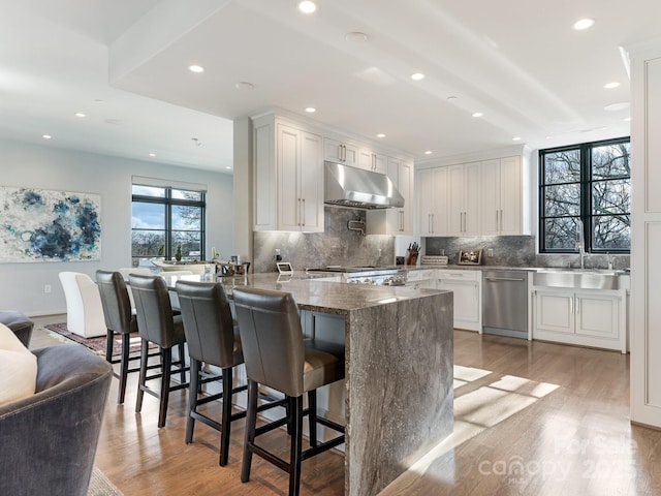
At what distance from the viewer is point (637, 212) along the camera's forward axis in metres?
2.72

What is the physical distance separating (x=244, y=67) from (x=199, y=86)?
57 cm

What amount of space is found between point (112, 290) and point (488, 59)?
335 centimetres

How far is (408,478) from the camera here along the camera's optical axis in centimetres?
208

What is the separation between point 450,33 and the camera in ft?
9.38

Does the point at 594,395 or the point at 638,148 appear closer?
the point at 638,148

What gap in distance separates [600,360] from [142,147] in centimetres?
703

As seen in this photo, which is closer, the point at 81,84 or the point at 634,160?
the point at 634,160

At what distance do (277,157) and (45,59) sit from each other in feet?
7.01

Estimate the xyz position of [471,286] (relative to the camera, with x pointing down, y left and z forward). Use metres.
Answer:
(0.53, -1.93, 5.66)

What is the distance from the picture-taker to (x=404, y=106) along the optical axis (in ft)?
13.2

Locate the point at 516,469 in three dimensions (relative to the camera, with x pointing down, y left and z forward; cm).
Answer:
(117, -98, 218)

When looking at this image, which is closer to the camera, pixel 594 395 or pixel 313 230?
pixel 594 395

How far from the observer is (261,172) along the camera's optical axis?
14.0 feet

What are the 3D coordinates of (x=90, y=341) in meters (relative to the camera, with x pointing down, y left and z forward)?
(1.15, 2.95, 5.10)

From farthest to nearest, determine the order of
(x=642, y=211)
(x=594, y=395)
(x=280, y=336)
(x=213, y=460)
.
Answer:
1. (x=594, y=395)
2. (x=642, y=211)
3. (x=213, y=460)
4. (x=280, y=336)

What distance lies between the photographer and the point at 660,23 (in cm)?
257

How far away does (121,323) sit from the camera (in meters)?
3.03

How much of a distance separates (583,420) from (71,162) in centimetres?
786

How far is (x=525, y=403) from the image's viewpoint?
308 centimetres

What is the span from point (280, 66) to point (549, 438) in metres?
3.10

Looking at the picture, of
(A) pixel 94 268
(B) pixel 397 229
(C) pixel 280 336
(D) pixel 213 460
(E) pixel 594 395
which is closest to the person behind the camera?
(C) pixel 280 336

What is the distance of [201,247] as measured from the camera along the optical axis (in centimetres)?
901
